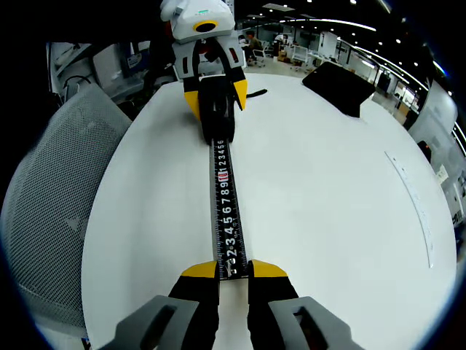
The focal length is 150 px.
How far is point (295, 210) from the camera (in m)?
0.154
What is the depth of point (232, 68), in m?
0.174
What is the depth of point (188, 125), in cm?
24.5
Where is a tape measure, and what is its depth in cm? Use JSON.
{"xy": [231, 258], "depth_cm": 11.7}
